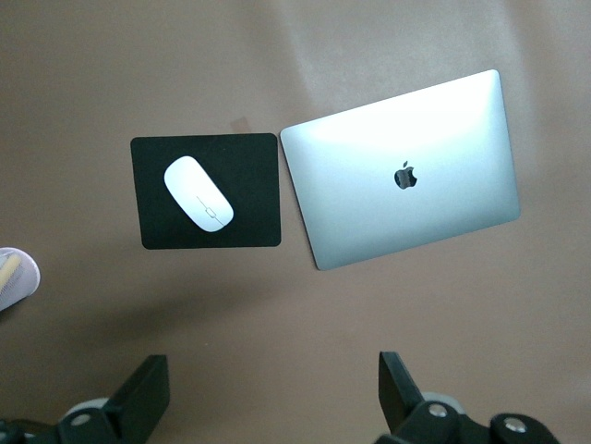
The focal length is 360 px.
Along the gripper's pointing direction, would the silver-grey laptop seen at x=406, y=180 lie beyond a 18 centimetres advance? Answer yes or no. yes
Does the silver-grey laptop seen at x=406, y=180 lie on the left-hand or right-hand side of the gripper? right
